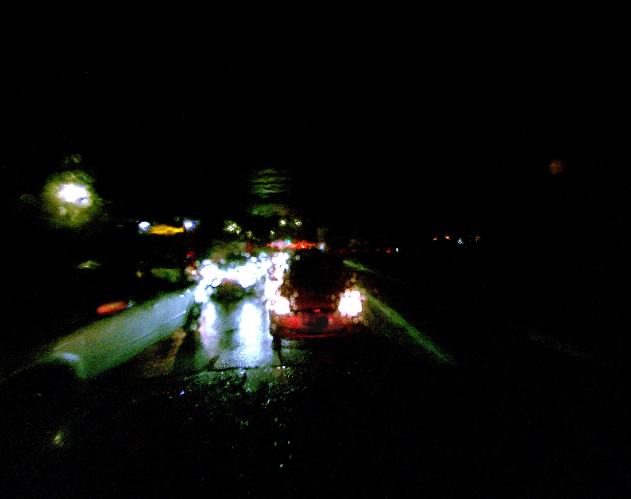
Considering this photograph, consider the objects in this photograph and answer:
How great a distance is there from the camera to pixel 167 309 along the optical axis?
3543mm

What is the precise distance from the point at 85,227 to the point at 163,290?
39.3 feet

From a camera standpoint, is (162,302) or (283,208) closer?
(162,302)

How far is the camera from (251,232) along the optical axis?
248ft

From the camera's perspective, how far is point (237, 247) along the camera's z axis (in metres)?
8.28

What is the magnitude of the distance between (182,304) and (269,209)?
15527 mm

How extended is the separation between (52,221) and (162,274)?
11.3 metres

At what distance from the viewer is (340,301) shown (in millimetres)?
3717

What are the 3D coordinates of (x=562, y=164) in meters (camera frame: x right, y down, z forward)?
(3.01, -1.07, 2.72)

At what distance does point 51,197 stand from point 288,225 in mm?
70237

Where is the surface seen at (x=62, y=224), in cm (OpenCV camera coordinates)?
(-1202, -129, 1047)

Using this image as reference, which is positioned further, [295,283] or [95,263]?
[95,263]

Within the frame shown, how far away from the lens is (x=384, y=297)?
6719 mm

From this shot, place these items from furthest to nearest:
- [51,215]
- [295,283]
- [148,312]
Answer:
1. [51,215]
2. [295,283]
3. [148,312]

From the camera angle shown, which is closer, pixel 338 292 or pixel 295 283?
pixel 338 292

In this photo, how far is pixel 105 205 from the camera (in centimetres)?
1270

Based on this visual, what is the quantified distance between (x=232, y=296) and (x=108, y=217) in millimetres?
10777

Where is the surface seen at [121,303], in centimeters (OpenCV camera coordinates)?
(-245, 65, 277)

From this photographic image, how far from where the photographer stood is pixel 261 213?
2080 cm

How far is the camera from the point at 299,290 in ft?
14.7

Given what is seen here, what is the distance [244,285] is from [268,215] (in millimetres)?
14613

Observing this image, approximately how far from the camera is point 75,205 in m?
11.1

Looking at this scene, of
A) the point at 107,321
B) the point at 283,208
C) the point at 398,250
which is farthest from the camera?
the point at 398,250
